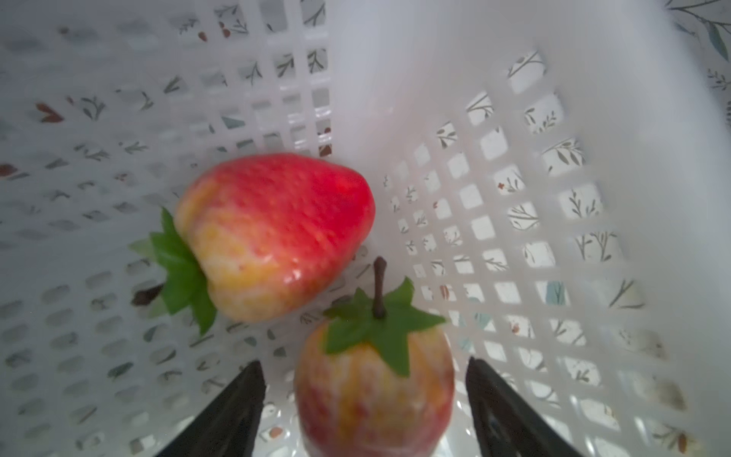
Compared with the fingertips, the strawberry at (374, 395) sits off to the side by 0.3cm right.
The depth of the strawberry is 7.3cm.
